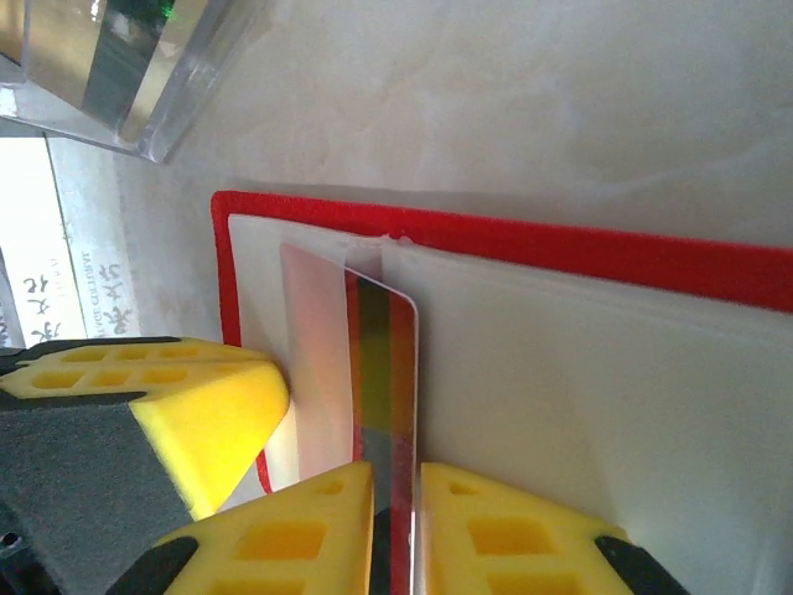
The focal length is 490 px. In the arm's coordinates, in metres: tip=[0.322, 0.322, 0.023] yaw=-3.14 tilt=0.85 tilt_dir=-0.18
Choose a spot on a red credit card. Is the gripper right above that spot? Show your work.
Red credit card: at (387, 360)
Going straight down, the gripper lands at: (412, 479)
Offset right in the image ~ -0.008 m
Offset up in the image ~ 0.023 m
Image right, in the arm's axes = (cos(yaw), sin(yaw)) = (cos(-3.14), sin(-3.14)) = (-1.000, -0.002)
Image up, in the arm's axes = (-sin(yaw), cos(yaw)) = (0.002, -1.000)
Move = offset right * image right + offset up * image up = -0.008 * (-1.000, -0.002) + 0.023 * (0.002, -1.000) = (0.008, -0.023) m
New position = tip + move = (0.322, 0.322) + (0.008, -0.023) = (0.330, 0.299) m
Length of the move = sqrt(0.008**2 + (-0.023)**2) = 0.024 m
Lined up (within 0.02 m)? 0.024 >= 0.02, so no
